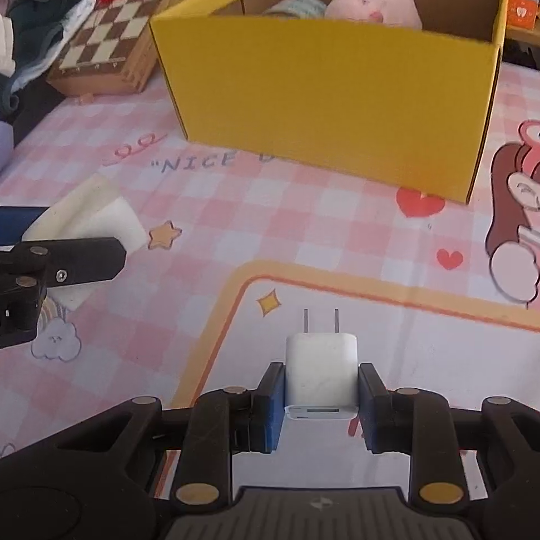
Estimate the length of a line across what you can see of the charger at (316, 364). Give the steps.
True size ≈ 2.4 cm
Opposite edges: (285, 364), (358, 364)
Apparent size = 358 - 285 = 73 px
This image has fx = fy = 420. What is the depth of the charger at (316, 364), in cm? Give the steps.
Depth = focal length · true size / apparent size = 420 · 2.4 / 73 = 13.8 cm
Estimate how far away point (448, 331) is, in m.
0.219
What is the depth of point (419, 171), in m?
0.265
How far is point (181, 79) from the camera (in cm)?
27.9
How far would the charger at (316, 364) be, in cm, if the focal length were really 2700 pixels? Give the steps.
Depth = focal length · true size / apparent size = 2700 · 2.4 / 73 = 88.8 cm
